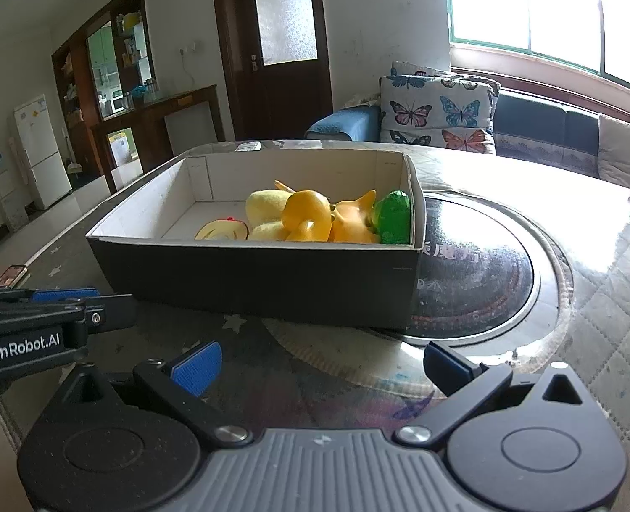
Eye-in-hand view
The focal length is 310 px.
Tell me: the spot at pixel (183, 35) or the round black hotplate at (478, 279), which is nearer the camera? round black hotplate at (478, 279)
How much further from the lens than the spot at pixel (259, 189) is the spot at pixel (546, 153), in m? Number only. 0.969
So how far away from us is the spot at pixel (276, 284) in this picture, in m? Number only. 0.204
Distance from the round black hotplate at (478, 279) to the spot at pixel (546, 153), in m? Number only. 1.712
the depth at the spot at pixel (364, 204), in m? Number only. 0.267
